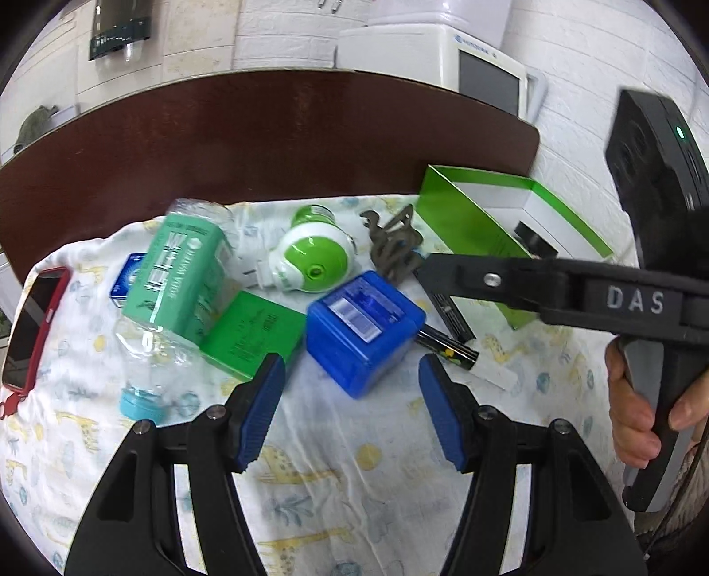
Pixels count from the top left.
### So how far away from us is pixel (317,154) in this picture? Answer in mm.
around 259 mm

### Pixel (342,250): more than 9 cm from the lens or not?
yes

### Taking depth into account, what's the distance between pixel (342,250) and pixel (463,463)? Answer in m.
around 0.165 m

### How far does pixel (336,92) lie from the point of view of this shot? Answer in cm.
around 21.5 cm

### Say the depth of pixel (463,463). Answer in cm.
around 6.1 cm

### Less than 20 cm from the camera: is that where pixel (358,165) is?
no

